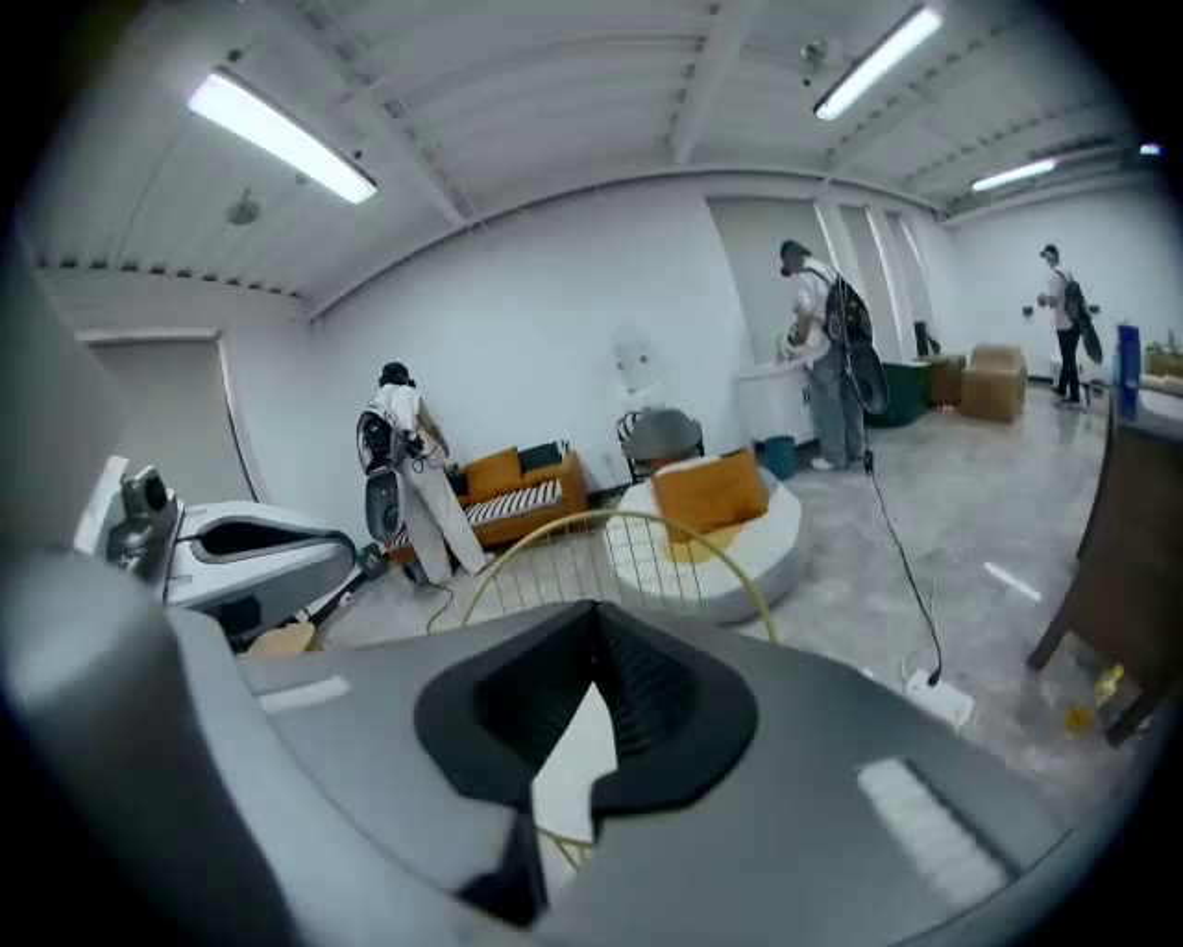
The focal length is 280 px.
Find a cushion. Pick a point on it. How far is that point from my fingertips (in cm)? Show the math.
Where the fingertips would meet: pixel (578, 596), depth ≈ 10.7 cm
Cushion: pixel (716, 494), depth ≈ 132.7 cm
Ahead = object depth − fingertip depth = 132.7 − 10.7 = 122.0 cm
Right of the fingertips ≈ 60.7 cm
Down from the fingertips ≈ 9.6 cm
Distance = √(ahead² + right² + down²) = √(122.0² + 60.7² + 9.6²) = 136.6 cm
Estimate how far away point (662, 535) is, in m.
1.36
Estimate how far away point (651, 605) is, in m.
1.04
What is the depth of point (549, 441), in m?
2.50
